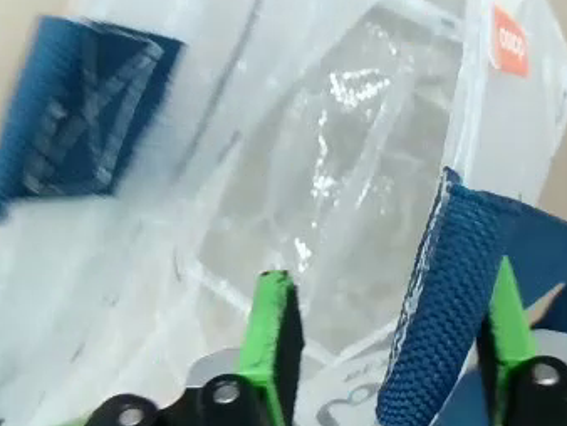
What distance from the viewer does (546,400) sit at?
0.289 feet

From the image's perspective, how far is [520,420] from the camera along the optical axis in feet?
0.280

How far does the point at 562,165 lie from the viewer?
0.342 m

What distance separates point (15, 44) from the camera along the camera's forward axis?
18.95 inches

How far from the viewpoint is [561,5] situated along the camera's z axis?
33.1 centimetres
